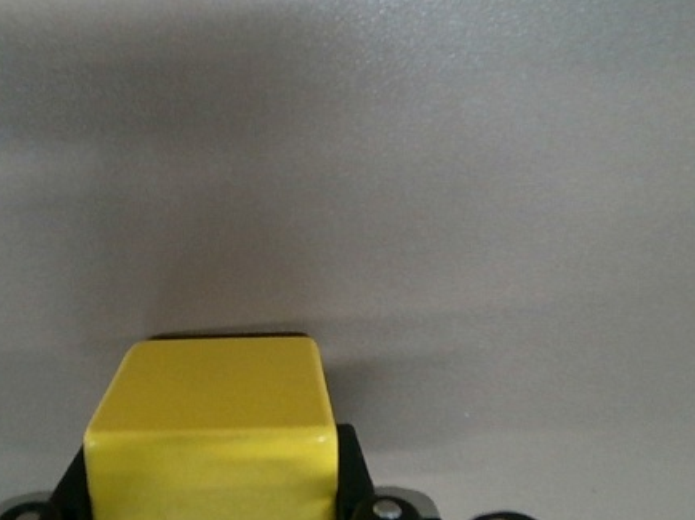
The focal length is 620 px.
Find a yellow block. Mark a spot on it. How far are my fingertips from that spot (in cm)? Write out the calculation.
Where the fingertips would meet: pixel (222, 455), depth ~ 16.4 cm
Yellow block: pixel (212, 439), depth ~ 12.6 cm
Forward = object depth - fingertip depth = 12.6 - 16.4 = -3.8 cm
Right of the fingertips ~ 0.0 cm
Down from the fingertips ~ -1.7 cm
Total distance = sqrt(forward**2 + right**2 + down**2) = sqrt((-3.8)**2 + 0.0**2 + (-1.7)**2) = 4.2 cm
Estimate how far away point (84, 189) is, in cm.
15.5
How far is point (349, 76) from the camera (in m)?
0.147
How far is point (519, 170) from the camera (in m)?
0.153
